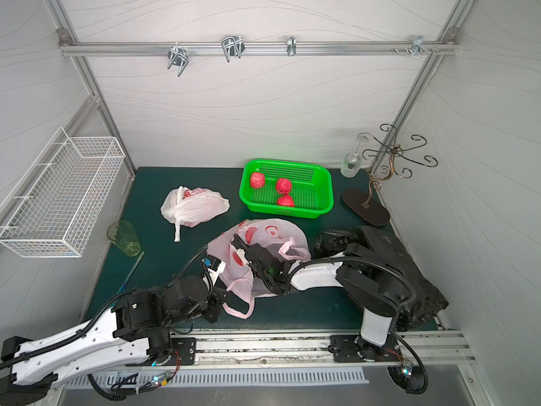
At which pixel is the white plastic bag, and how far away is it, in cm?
(191, 208), 94.8 cm
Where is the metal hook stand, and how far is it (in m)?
(396, 152), 0.856 m
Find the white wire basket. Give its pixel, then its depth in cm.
(77, 175), 77.9 cm
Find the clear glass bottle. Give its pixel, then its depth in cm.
(351, 165), 97.2 cm
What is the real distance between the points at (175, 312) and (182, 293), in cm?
5.8
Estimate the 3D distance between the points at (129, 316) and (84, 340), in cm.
8.2
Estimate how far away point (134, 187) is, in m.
1.195
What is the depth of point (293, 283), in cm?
64.6
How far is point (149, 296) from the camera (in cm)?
52.4
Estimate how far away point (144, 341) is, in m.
0.631
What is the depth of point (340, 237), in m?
0.904
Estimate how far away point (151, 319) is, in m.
0.487
